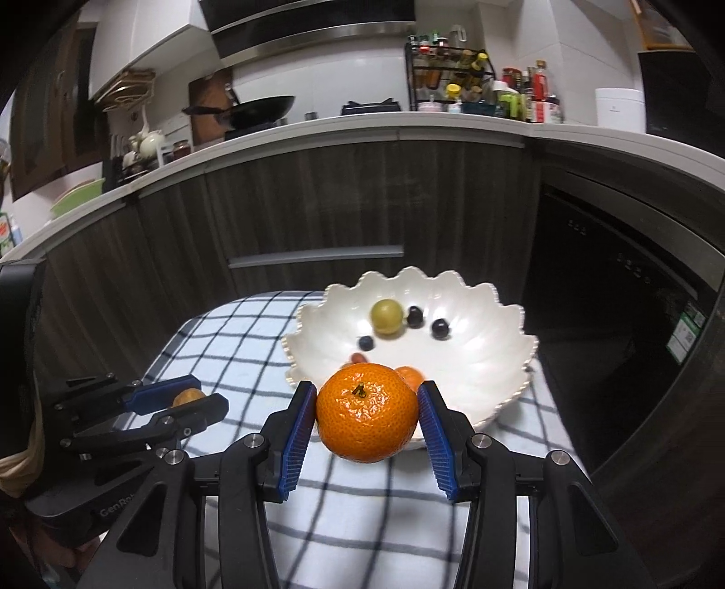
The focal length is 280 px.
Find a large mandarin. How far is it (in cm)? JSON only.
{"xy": [366, 413], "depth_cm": 10.0}
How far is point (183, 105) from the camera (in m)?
0.922
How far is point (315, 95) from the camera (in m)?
0.968
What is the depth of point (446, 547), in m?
0.162
